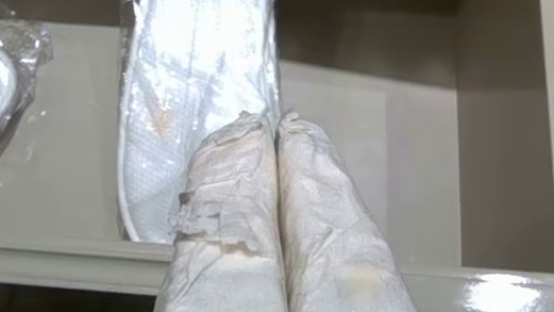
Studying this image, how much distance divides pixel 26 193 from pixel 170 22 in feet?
0.521

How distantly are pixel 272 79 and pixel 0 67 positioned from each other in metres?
0.190

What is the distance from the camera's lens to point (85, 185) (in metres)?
0.474

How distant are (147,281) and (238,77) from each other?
19.9 centimetres

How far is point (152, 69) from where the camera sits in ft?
1.421

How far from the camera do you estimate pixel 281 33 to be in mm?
503

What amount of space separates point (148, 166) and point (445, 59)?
0.735 feet

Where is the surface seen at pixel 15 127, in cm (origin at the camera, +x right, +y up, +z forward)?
(-19.0, 2.1, 48.4)

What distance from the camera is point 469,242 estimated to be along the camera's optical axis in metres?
0.446

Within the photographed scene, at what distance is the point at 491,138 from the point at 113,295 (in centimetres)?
25.5

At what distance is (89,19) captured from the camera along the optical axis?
0.513 metres

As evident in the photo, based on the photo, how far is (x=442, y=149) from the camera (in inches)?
19.01

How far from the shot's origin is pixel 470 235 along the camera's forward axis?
0.448 meters

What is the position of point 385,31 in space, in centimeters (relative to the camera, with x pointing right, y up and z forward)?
(7.6, 8.8, 50.6)

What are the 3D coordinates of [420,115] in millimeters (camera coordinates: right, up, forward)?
(98, 27, 490)

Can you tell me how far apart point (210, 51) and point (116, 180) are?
11.8 cm

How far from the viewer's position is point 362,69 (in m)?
0.498

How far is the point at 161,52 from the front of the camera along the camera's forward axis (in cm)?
43.4
